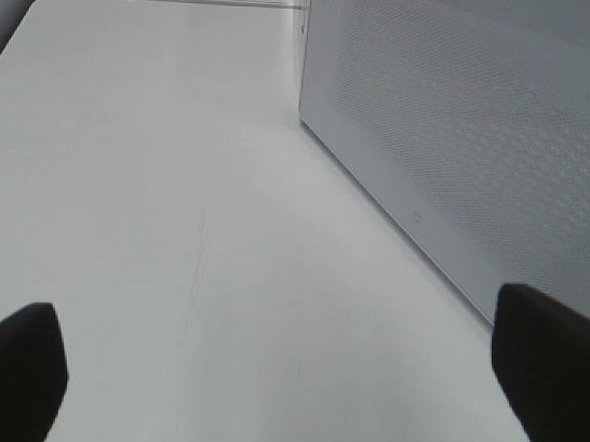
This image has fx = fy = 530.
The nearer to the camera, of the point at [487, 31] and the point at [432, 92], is the point at [487, 31].
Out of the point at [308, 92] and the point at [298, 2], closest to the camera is the point at [308, 92].
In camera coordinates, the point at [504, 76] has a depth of 30.6 cm.
